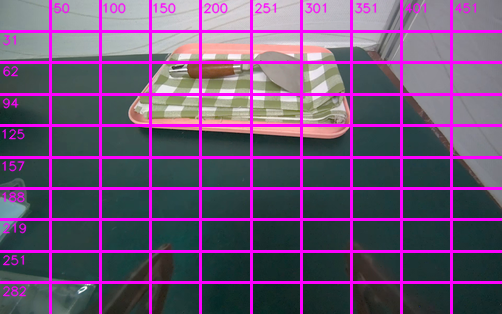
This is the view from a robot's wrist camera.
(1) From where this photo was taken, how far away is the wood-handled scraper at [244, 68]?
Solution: About 0.298 meters.
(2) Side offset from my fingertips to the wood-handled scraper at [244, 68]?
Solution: 0.024 meters to the left.
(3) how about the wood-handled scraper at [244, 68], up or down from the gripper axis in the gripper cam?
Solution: Up.
